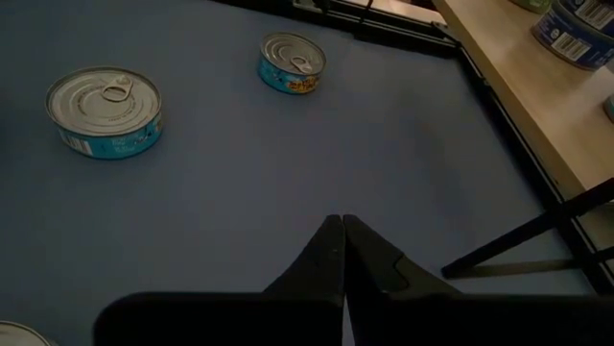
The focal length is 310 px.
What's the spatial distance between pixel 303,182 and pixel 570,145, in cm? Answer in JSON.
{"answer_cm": 21.8}
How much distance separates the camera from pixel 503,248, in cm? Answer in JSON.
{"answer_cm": 24.3}
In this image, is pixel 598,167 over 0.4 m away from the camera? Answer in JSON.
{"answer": false}
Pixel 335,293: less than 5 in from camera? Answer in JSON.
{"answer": true}
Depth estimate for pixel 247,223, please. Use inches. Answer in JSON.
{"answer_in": 10.9}
